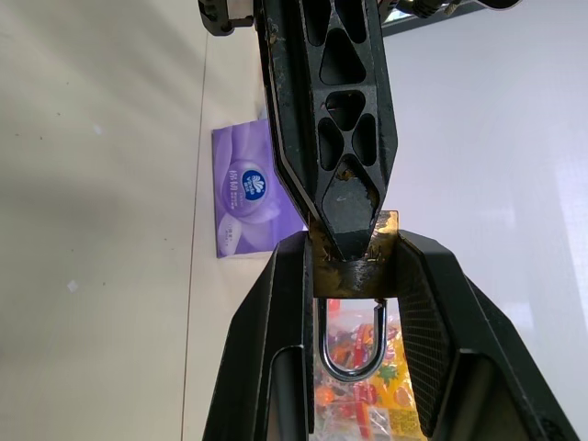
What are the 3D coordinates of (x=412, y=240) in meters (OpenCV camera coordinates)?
(0.029, 0.005, 0.086)

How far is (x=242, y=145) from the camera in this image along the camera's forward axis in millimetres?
340

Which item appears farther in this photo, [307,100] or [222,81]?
[222,81]

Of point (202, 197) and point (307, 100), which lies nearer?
point (307, 100)

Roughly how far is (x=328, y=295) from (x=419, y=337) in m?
0.027

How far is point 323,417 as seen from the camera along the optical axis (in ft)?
1.322

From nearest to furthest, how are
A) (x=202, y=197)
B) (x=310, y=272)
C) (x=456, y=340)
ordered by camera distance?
(x=456, y=340)
(x=310, y=272)
(x=202, y=197)

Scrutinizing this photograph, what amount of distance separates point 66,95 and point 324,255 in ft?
0.663

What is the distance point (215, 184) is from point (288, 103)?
0.859 feet

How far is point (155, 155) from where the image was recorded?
0.276 m

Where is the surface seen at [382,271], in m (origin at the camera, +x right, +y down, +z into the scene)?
(0.024, 0.013, 0.093)

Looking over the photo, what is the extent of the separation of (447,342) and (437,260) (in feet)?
0.062

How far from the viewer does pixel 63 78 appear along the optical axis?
8.34 inches

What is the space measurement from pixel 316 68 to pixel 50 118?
181 mm

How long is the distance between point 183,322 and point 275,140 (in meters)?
0.225

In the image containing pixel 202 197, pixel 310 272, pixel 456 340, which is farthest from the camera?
pixel 202 197

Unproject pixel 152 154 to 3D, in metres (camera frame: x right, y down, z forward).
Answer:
(-0.103, -0.048, 0.273)

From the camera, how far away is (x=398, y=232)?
0.092m

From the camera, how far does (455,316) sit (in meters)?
0.063

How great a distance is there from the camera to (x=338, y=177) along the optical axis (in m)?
0.091

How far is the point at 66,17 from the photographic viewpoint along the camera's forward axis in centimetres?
21.9

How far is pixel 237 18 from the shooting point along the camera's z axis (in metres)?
0.111
